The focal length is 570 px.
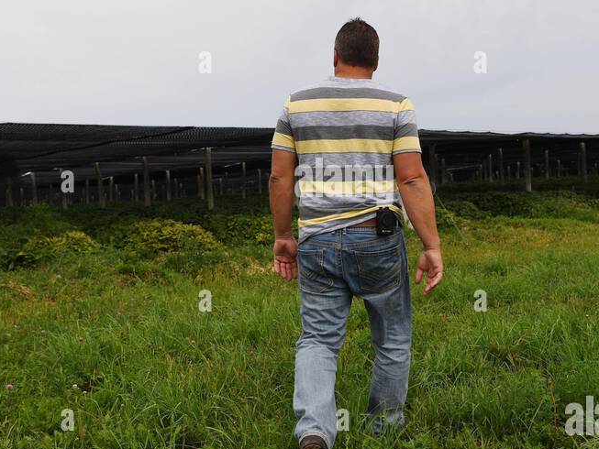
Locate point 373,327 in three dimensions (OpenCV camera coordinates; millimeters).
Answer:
(357, 486, 2645)

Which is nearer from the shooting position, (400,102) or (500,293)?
(400,102)

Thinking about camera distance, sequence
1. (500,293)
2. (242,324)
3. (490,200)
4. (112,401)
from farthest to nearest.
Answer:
(490,200) > (500,293) > (242,324) > (112,401)

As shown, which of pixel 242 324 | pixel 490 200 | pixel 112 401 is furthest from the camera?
pixel 490 200

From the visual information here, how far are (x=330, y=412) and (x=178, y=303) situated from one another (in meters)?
3.85

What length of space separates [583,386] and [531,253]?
217 inches

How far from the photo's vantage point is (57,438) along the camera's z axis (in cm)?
292

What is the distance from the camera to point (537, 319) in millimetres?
4271

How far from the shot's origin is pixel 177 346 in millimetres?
4384

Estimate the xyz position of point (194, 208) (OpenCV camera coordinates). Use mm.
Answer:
(-2904, -451, 16229)

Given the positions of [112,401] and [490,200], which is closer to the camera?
[112,401]

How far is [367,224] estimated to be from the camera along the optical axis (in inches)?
96.8

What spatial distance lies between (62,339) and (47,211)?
1240 cm

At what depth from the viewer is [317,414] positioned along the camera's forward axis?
2301 millimetres

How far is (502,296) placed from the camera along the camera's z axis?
551cm

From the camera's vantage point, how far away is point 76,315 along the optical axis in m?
5.66

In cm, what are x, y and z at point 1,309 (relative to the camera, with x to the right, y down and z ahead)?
(-320, 92, 643)

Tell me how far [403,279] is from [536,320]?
2239 millimetres

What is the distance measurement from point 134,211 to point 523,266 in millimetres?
11514

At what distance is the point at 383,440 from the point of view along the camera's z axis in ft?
8.42

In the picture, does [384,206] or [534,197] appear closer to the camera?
[384,206]

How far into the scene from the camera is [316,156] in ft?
8.24

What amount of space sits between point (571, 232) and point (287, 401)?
35.5 ft
